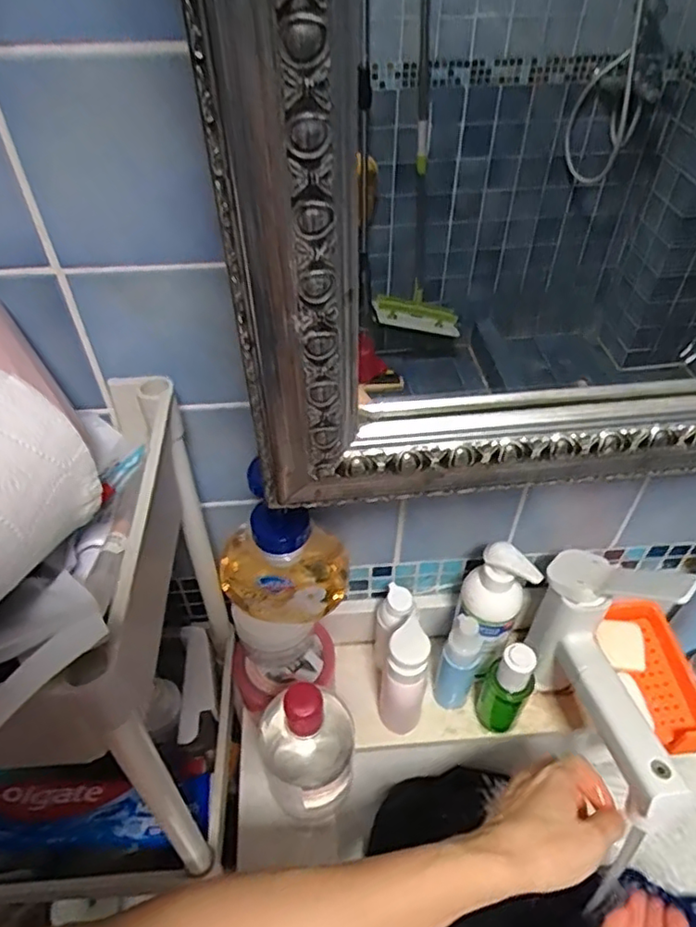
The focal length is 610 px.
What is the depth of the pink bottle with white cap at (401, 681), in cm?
51.7
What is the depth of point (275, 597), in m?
0.456
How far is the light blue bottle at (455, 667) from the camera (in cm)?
53.6
